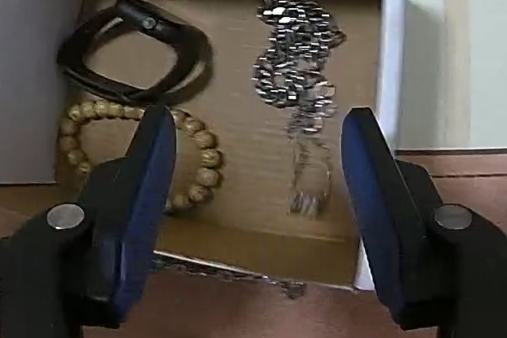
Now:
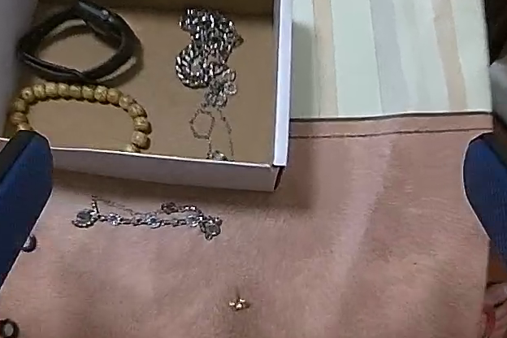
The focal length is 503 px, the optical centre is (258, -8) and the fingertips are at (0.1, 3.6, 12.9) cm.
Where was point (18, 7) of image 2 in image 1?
[54, 5]
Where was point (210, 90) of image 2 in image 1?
[298, 111]
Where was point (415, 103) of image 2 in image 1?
out of view
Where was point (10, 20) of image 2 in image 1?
[45, 24]
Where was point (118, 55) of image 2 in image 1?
[177, 67]
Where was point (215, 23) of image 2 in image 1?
[306, 14]
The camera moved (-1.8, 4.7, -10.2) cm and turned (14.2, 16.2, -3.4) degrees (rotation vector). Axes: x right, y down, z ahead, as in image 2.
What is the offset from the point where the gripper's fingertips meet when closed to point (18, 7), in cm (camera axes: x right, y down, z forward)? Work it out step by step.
Match in image 1: (54, 5)
Lens distortion: significant, but it mostly cancels in the depth
Corrected for the turn = (54, 5) rotated by (-14.2, -16.2, 3.4) degrees = (-157, 129)
Parallax in x = -157 − 18 = -175 px
Pixels from centre = -157 − 258 = -415 px
Depth = (focal length × move right − pixels from centre × move ahead) ÷ parallax = (503 × (-1.8) − (-415) × (-10.2)) ÷ (-175) = (-905.4 − 4233) ÷ (-175) = -5138.4 ÷ (-175) = 29.4 cm
Right of the camera ≈ -15.3 cm
Down from the camera ≈ 1.0 cm
Offset = (right, down, depth) − fingertips = (-15.3, 1.0, 29.4) − (0.1, 3.6, 12.9) = (-15.4, -2.6, 16.5) cm
Would closing now pinch that exact spot? no
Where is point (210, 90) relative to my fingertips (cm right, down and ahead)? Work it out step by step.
Match in image 1: (298, 111)
Lens distortion: small
Corrected for the turn = (298, 111) rotated by (-14.2, -16.2, 3.4) degrees = (138, 257)
Parallax in y = 257 − 90 = 167 px
Pixels from centre = 257 − (-8) = 265 px
Depth = (focal length × move down − pixels from centre × move ahead) ÷ parallax = (503 × 4.7 − 265 × (-10.2)) ÷ 167 = (2364.1 − (-2703)) ÷ 167 = 5067.1 ÷ 167 = 30.3 cm
Right of the camera = (x − centre x) × depth ÷ focal length = (210 − 258) × 30.3 ÷ 503 = -2.9 cm
Down from the camera = (y − centre y) × depth ÷ focal length = (90 − (-8)) × 30.3 ÷ 503 = 5.9 cm
Offset = (right, down, depth) − fingertips = (-2.9, 5.9, 30.3) − (0.1, 3.6, 12.9) = (-3.0, 2.3, 17.4) cm
Would closing now pinch that exact spot? no
